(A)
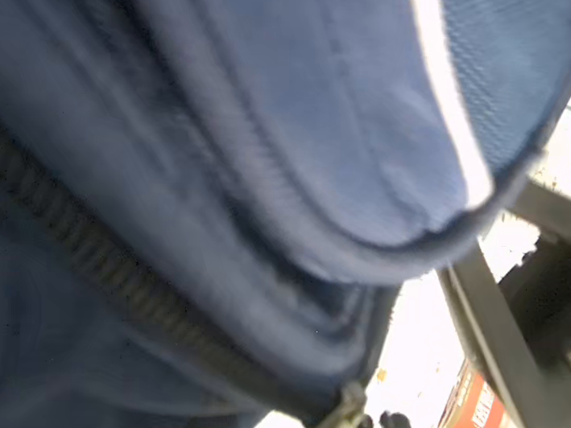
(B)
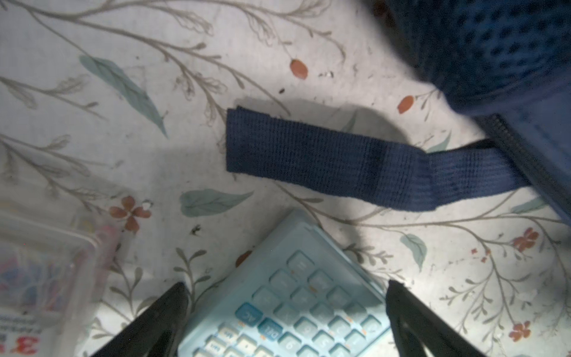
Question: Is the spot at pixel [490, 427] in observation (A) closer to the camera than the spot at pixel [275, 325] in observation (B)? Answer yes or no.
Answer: no

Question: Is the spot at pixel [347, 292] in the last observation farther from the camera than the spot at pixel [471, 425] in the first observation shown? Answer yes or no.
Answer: no

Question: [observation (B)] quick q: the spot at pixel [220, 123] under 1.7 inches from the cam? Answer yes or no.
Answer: no

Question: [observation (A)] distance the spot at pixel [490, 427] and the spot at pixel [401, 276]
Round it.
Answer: roughly 19 inches

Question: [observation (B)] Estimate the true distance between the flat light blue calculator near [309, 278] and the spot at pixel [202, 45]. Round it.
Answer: roughly 4 inches

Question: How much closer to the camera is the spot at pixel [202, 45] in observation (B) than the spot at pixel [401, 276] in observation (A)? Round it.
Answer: 1 inch

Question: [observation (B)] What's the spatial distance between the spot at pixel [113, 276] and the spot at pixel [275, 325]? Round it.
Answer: roughly 3 inches

